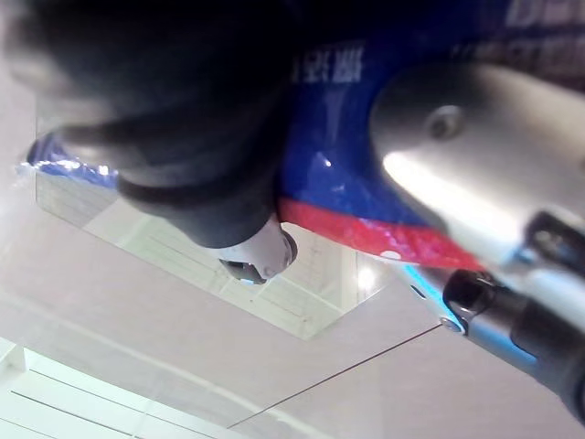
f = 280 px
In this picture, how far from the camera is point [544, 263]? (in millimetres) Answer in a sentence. The range from the camera to point [544, 263] is 42 mm.
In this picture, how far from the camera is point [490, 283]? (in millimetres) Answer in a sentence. The range from the camera to point [490, 283] is 93 mm.
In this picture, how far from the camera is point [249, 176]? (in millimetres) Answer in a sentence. The range from the camera to point [249, 176] is 69 mm.
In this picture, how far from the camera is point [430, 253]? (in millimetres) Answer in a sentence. The range from the camera to point [430, 253] is 62 mm.
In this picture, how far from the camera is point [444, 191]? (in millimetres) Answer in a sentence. The range from the camera to point [444, 191] is 47 mm.
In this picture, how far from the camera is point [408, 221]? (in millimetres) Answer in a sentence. The range from the camera to point [408, 221] is 64 mm.
